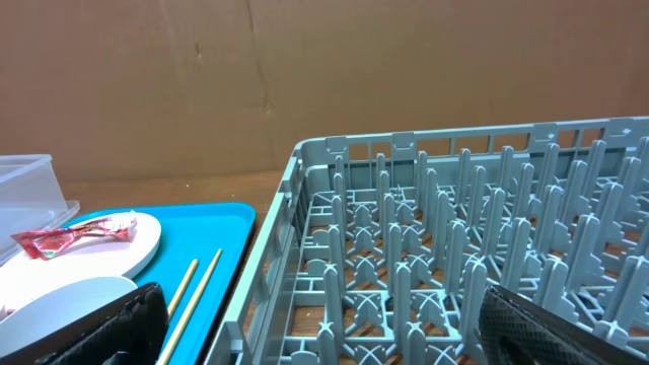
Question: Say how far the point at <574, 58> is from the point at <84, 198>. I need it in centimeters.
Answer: Roughly 89.8 centimeters

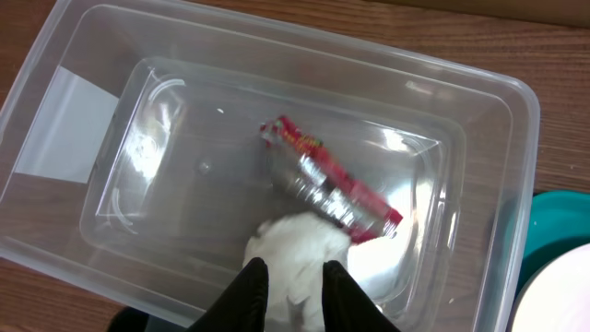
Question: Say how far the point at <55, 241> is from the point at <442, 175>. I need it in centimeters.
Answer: Roughly 33.1 centimeters

